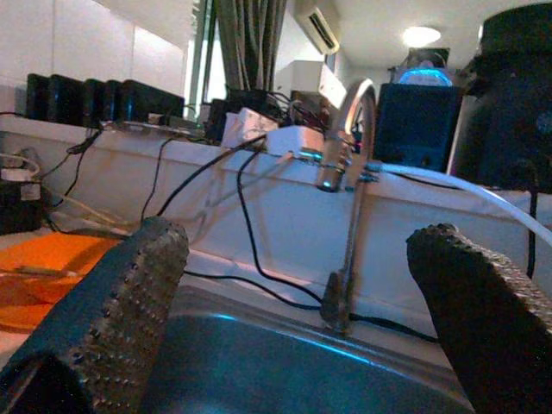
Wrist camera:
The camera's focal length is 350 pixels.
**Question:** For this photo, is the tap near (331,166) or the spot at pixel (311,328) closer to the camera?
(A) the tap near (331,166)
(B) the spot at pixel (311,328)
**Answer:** A

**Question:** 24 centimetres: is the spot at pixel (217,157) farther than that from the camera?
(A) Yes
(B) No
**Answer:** A

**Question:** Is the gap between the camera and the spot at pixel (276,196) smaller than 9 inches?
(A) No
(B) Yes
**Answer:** A

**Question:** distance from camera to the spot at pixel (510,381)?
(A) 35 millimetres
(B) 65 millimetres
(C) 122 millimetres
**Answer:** B

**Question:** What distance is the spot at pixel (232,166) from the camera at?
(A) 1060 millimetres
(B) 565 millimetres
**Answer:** B

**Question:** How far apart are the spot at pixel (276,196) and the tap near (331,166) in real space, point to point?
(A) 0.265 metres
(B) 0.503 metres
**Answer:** A

